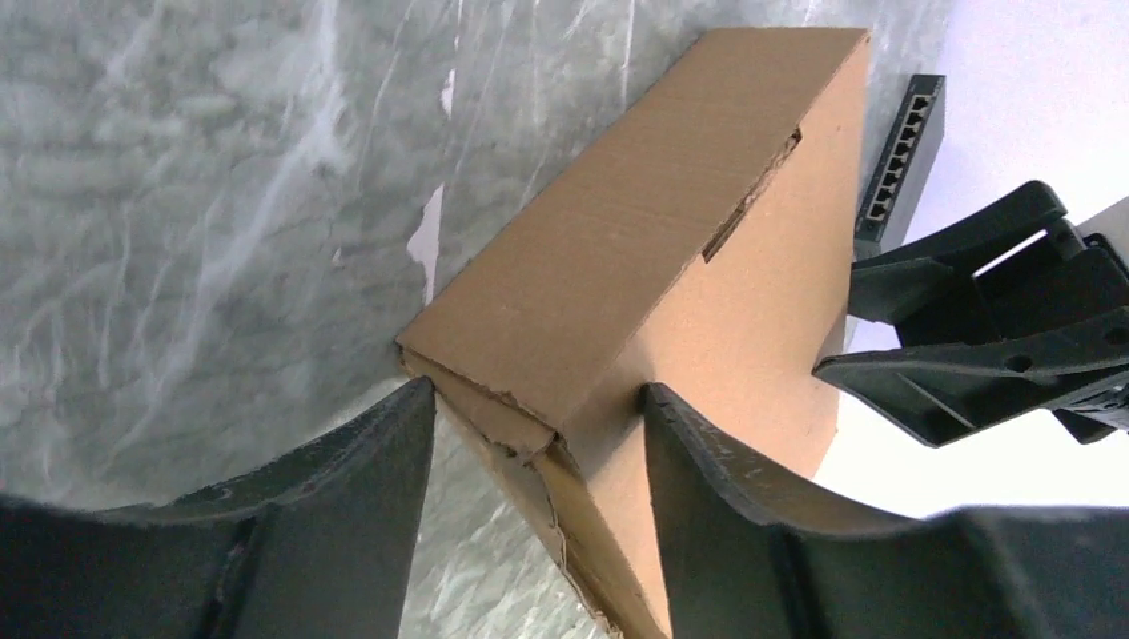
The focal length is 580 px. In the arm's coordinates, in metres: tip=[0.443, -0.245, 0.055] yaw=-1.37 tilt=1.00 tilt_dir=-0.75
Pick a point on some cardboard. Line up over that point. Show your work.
Cardboard: at (665, 273)
Going straight down, the gripper lands at: (539, 390)
Error right in the image ≈ 0.025 m
Error up in the image ≈ 0.030 m
Image right, in the arm's axes = (cos(yaw), sin(yaw)) = (cos(-1.37), sin(-1.37)) = (0.199, -0.980)
Image up, in the arm's axes = (-sin(yaw), cos(yaw)) = (0.980, 0.199)
Move = error right * image right + error up * image up = 0.025 * (0.199, -0.980) + 0.030 * (0.980, 0.199) = (0.034, -0.019) m
Goal = tip + move = (0.443, -0.245) + (0.034, -0.019) = (0.477, -0.264) m
Length of the move = sqrt(0.034^2 + (-0.019)^2) = 0.039 m
Lined up to begin with (within 0.02 m)? 0.039 >= 0.02, so no
